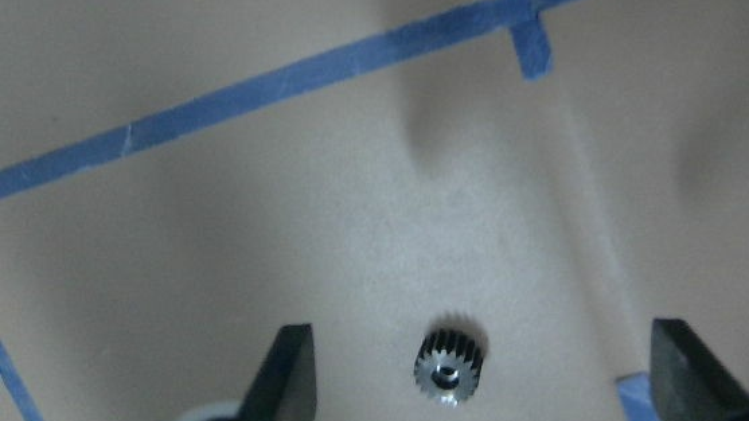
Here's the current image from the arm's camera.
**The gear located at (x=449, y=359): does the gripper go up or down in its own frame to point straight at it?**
down

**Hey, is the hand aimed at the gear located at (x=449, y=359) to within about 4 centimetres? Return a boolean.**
true

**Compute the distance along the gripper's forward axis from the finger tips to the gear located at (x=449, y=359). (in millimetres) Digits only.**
42

